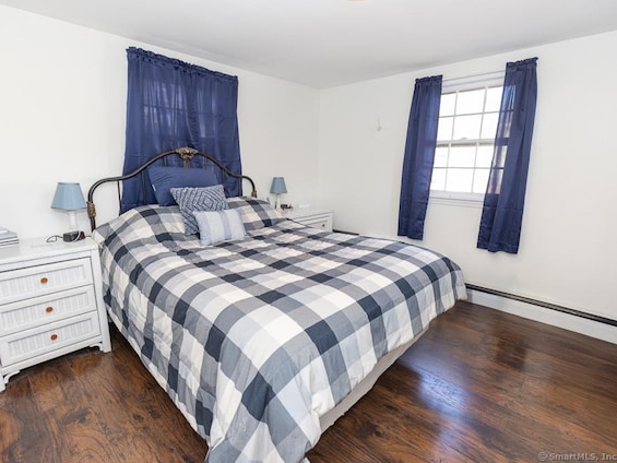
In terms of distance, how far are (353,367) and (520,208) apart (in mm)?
2307

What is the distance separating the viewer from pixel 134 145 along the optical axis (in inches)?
102

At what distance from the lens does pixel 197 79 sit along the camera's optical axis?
2.89 m

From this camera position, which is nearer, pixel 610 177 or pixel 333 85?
pixel 610 177

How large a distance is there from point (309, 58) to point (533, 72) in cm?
187

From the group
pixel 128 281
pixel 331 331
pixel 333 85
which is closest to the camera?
pixel 331 331

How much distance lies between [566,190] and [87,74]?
3.85 meters

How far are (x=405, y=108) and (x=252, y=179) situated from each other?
184 cm

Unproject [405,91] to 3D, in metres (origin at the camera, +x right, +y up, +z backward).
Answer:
(1.04, 1.50, -3.40)

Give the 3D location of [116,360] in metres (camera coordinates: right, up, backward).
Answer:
(-1.29, -0.86, -2.09)

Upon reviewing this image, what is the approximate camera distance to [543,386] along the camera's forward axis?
195 cm

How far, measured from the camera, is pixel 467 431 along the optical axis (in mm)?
1603

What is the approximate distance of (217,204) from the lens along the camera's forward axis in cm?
262

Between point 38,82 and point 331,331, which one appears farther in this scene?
point 38,82

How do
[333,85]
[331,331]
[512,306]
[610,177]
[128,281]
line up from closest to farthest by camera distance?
[331,331]
[128,281]
[610,177]
[512,306]
[333,85]

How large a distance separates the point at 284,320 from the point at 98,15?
2396 millimetres

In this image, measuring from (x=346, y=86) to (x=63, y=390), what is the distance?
3.90 m

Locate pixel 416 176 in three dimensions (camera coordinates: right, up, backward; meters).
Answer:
(1.12, 0.57, -3.31)

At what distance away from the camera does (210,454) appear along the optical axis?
3.54 feet

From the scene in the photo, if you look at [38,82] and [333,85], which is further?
[333,85]

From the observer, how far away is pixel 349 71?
3.33m

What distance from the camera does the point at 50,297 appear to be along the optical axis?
1928 millimetres

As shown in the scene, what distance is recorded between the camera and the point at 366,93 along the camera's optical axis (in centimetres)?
372
